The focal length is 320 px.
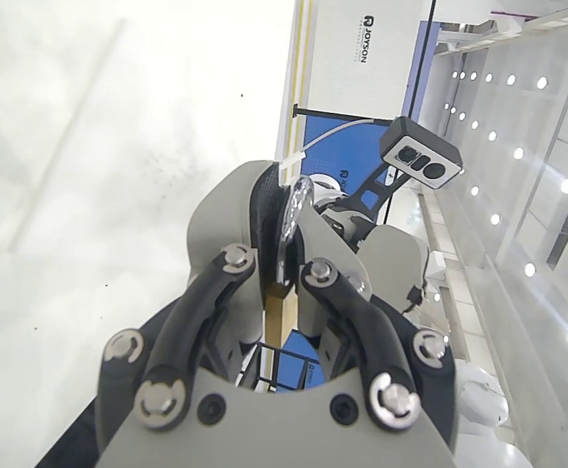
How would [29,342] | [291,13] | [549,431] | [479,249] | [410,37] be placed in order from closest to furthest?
[29,342]
[291,13]
[410,37]
[549,431]
[479,249]

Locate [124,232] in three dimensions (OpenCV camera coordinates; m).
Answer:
(-0.161, -0.002, 0.318)

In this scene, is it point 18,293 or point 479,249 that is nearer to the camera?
point 18,293

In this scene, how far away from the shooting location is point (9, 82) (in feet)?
0.569

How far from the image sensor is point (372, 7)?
257.3 centimetres

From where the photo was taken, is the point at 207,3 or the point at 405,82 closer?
the point at 207,3

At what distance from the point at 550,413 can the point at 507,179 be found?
15.143ft

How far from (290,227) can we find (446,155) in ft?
0.673

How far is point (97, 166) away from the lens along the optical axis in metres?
0.259

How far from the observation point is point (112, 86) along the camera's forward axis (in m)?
0.247

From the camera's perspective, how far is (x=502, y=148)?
7.162 m

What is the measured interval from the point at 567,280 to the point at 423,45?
565.8 centimetres

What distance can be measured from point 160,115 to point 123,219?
0.368ft

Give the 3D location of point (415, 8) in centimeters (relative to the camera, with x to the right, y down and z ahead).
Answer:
(114.7, -194.4, 246.3)

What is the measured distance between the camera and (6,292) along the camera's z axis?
0.218 metres

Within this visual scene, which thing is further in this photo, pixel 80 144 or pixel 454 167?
pixel 454 167

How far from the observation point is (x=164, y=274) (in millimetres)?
421

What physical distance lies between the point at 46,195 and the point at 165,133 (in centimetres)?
14.2

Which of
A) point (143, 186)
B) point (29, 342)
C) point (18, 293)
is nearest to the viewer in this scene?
point (18, 293)

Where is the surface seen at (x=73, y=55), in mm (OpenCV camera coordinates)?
(-151, -127, 206)

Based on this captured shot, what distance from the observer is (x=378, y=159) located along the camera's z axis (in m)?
3.278

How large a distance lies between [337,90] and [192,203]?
10.046 ft

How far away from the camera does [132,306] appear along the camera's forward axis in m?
0.376
